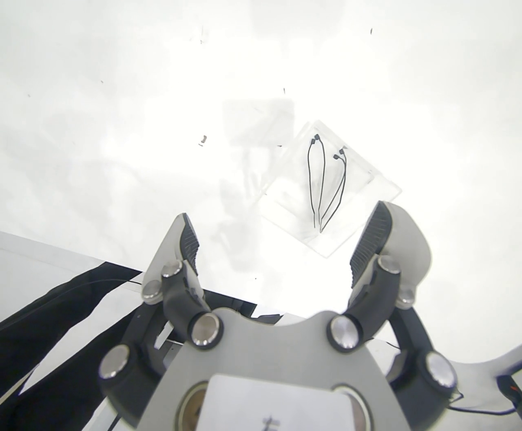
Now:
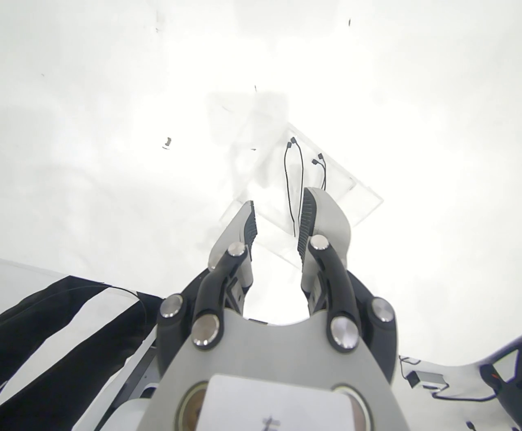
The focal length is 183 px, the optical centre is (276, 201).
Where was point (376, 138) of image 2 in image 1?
[395, 135]
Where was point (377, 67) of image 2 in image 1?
[397, 69]
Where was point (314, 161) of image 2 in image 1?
[335, 156]
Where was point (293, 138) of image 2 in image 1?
[316, 135]
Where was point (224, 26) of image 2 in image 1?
[259, 36]
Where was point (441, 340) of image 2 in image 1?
[458, 337]
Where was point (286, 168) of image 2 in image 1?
[310, 163]
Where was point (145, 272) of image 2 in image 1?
hidden
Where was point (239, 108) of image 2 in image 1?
[268, 108]
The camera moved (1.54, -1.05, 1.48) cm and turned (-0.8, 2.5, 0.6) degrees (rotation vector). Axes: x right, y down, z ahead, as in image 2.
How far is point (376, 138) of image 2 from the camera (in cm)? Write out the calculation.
Same point in image 1: (395, 135)
Lens distortion: small
With the camera's turn undone = (395, 135) rotated by (0.8, -2.5, -0.6) degrees = (384, 133)
Shift in x = 384 - 376 = 8 px, too small to triangulate
Estimated depth: about 15.7 cm
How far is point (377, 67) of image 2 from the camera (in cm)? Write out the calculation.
Same point in image 1: (397, 69)
Lens distortion: small
With the camera's turn undone = (397, 69) rotated by (0.8, -2.5, -0.6) degrees = (386, 68)
Shift in x = 386 - 377 = 9 px, too small to triangulate
Estimated depth: about 13.6 cm
